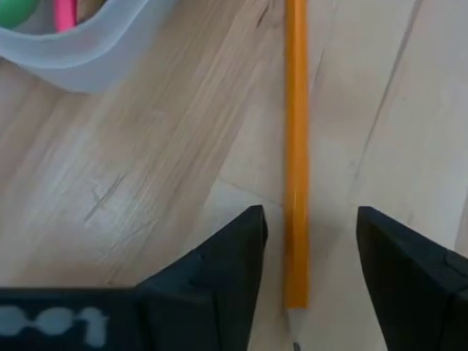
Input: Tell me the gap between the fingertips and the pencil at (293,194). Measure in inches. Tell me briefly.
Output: 0.8 in.
